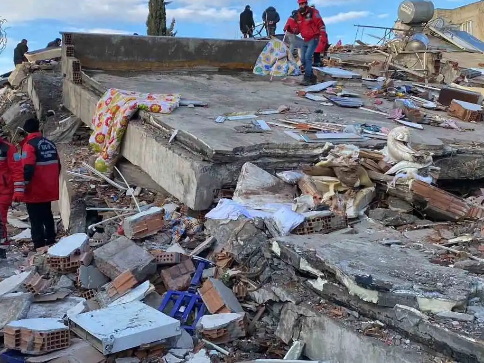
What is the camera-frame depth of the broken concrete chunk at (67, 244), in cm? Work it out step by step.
Edge pixels: (46, 252), (88, 241)
Physical span across the line of sight: about 38.9 cm
Span in the image = sqrt((88 - 46)^2 + (252 - 241)^2) = 43 px
Focal length: about 600 px
Distance from the camera = focal length * physical span / span in the image = 600 * 38.9 / 43 = 542.8 cm
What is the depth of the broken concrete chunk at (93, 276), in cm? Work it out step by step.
Edge pixels: (77, 278), (109, 278)
Physical span across the line of sight: about 26.7 cm
Span in the image = 109 - 77 = 32 px
Distance from the camera = focal length * physical span / span in the image = 600 * 26.7 / 32 = 500.6 cm
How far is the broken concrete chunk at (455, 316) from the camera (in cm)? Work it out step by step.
Edge pixels: (436, 312), (474, 319)
Physical span across the line of sight: about 21.6 cm
Span in the image = sqrt((474 - 436)^2 + (319 - 312)^2) = 39 px
Distance from the camera = focal length * physical span / span in the image = 600 * 21.6 / 39 = 332.3 cm
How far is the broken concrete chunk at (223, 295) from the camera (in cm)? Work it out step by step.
Edge pixels: (202, 283), (243, 312)
Physical span across the line of sight: about 37.4 cm
Span in the image = sqrt((243 - 202)^2 + (312 - 283)^2) = 50 px
Distance from the camera = focal length * physical span / span in the image = 600 * 37.4 / 50 = 448.8 cm
